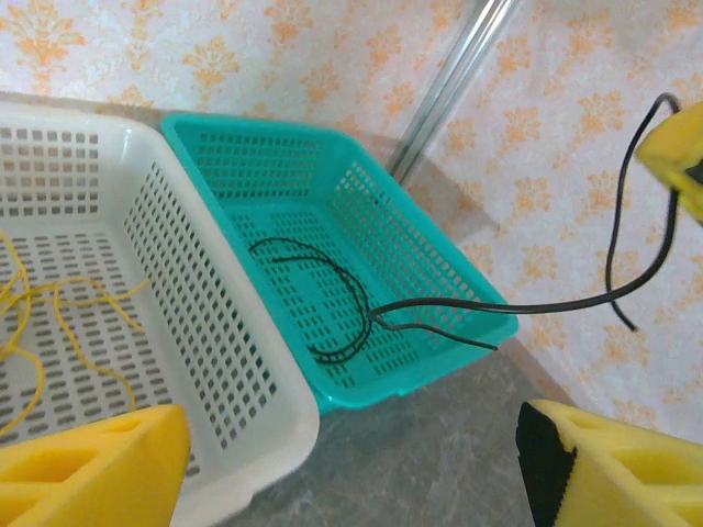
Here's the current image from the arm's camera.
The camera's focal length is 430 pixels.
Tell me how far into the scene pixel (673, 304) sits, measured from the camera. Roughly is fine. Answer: 19 inches or so.
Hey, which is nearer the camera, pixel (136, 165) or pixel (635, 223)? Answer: The nearer one is pixel (136, 165).
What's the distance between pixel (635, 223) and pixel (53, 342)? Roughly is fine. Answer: I get 23 inches.
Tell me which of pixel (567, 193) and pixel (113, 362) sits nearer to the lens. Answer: Pixel (113, 362) is in front.
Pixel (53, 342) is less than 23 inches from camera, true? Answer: yep
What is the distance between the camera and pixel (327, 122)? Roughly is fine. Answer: I'd estimate 23 inches.
